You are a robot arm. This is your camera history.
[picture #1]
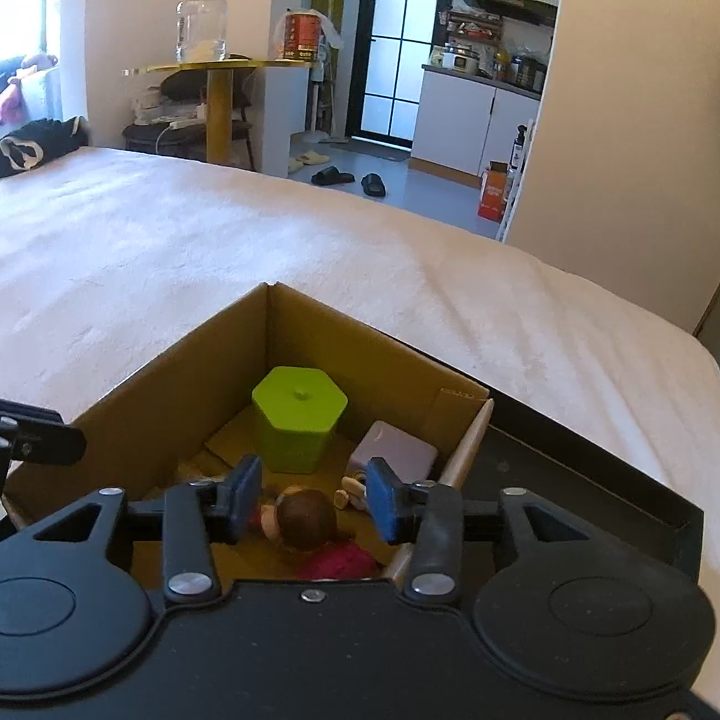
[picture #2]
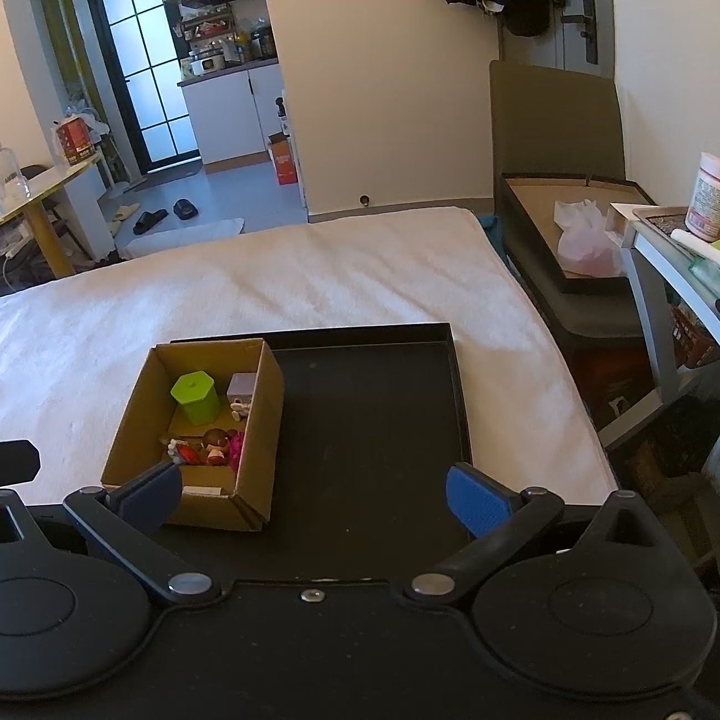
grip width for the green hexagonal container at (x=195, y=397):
2 in.
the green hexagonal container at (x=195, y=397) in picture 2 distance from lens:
19 in.
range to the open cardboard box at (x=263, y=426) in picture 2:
17 in.
